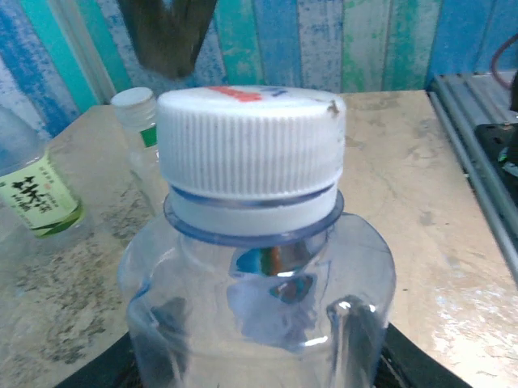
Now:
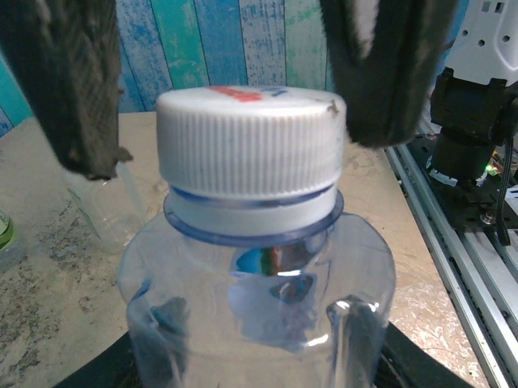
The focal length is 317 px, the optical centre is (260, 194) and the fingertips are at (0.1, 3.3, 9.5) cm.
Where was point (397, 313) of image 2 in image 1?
[462, 315]
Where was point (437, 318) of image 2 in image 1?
[510, 324]
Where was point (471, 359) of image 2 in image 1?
out of view
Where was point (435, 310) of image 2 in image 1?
[508, 316]
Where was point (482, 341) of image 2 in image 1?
out of view
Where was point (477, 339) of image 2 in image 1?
out of view
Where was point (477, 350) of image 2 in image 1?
out of view
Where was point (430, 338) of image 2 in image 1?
[501, 345]
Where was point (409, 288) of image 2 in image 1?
[476, 290]
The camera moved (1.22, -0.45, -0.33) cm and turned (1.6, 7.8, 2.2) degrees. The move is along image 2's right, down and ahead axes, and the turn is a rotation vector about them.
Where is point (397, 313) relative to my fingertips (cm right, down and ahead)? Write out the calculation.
Same point in image 1: (462, 315)
Lens distortion: small
Corrected for the turn = (462, 315) rotated by (-1.6, -7.8, -2.2) degrees = (412, 309)
Shift in x = 412 − 397 = 15 px
Pixels from centre = 412 − 260 = 152 px
Depth = (focal length × move right − pixels from centre × move ahead) / shift = (317 × 1.22 − 152 × (-0.33)) / 15 = (386.74 − (-50.16)) / 15 = 436.9 / 15 = 29.1 cm
Right of the camera = (x − centre x) × depth / focal length = (397 − 260) × 29.1 / 317 = 12.6 cm
Down from the camera = (y − centre y) × depth / focal length = (313 − 194) × 29.1 / 317 = 10.9 cm
From the fingertips = (right, down, depth) − fingertips = (12.6, 10.9, 29.1) − (0.1, 3.3, 9.5) = (12.5, 7.6, 19.6) cm
Between the fingers? no
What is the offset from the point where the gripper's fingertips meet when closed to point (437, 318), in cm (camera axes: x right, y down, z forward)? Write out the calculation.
Same point in image 1: (510, 324)
Lens distortion: small
Corrected for the turn = (510, 324) rotated by (-1.6, -7.8, -2.2) degrees = (453, 314)
Shift in x = 453 − 437 = 16 px
Pixels from centre = 453 − 260 = 193 px
Depth = (focal length × move right − pixels from centre × move ahead) / shift = (317 × 1.22 − 193 × (-0.33)) / 16 = (386.74 − (-63.69)) / 16 = 450.43 / 16 = 28.2 cm
Right of the camera ≈ 16.0 cm
Down from the camera ≈ 11.2 cm
From the fingertips = (right, down, depth) − fingertips = (16.0, 11.2, 28.2) − (0.1, 3.3, 9.5) = (15.9, 7.9, 18.7) cm
Between the fingers? no
